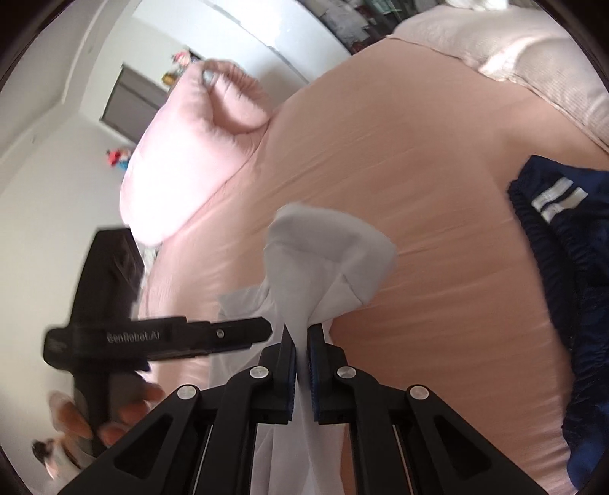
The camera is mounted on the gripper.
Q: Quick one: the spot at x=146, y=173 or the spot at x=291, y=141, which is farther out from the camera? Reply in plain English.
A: The spot at x=146, y=173 is the farther one.
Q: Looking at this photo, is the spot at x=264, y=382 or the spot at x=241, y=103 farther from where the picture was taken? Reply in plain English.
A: The spot at x=241, y=103, by depth.
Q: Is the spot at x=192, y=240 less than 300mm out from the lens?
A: no
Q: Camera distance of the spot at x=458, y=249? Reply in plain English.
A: About 177mm.
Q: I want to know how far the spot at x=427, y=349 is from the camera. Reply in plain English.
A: Around 161mm.
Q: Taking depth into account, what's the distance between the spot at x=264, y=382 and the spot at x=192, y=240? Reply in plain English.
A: They're about 731mm apart.
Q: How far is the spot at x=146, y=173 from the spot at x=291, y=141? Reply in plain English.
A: I'd say 565mm.
